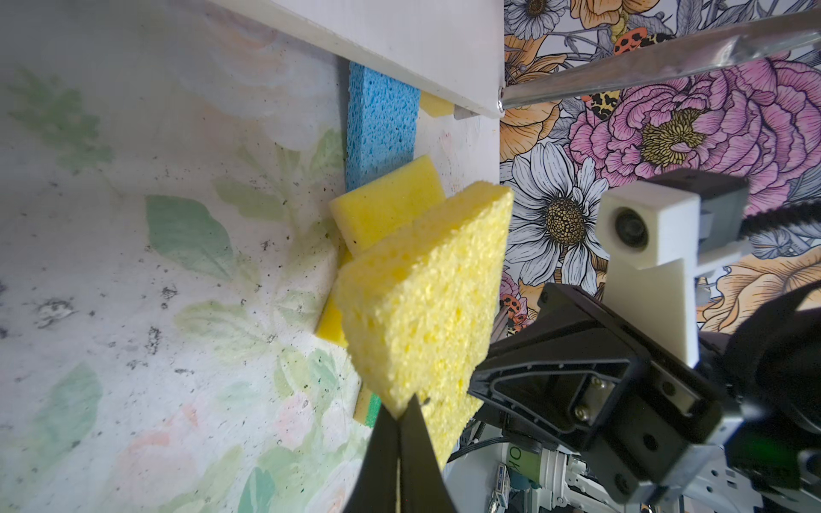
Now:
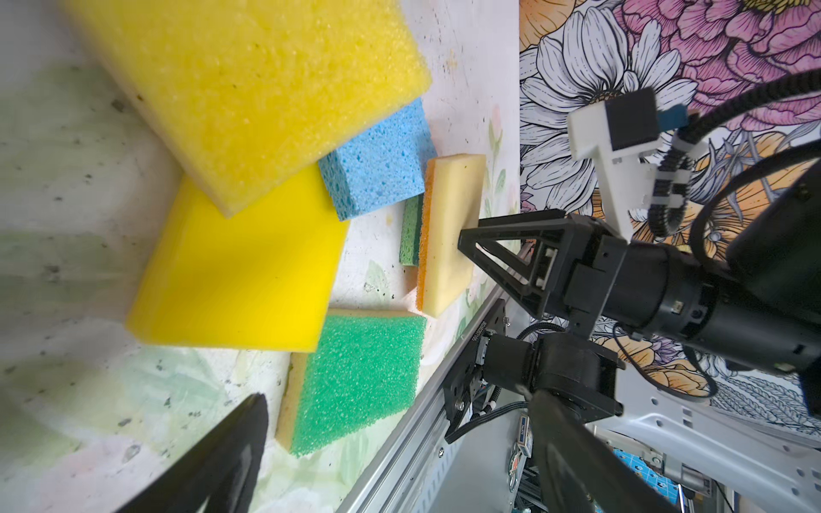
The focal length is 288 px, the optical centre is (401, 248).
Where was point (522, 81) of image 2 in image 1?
[501, 182]
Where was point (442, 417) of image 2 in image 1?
hidden
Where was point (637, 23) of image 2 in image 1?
[579, 157]
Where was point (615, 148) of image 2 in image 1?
moved
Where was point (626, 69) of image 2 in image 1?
[574, 186]
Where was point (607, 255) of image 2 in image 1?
moved
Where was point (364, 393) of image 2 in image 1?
hidden
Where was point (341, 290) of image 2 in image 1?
hidden
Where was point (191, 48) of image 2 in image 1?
[374, 223]
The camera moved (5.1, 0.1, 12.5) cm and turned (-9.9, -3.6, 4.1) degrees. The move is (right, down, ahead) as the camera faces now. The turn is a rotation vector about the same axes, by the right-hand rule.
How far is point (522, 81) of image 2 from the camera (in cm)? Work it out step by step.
In image 1: (501, 182)
Lens distortion: small, but non-square pixels can throw off triangulation
Estimated depth: about 54.8 cm
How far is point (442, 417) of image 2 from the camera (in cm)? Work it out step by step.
In image 1: hidden, so can't triangulate
Estimated depth: about 33.2 cm
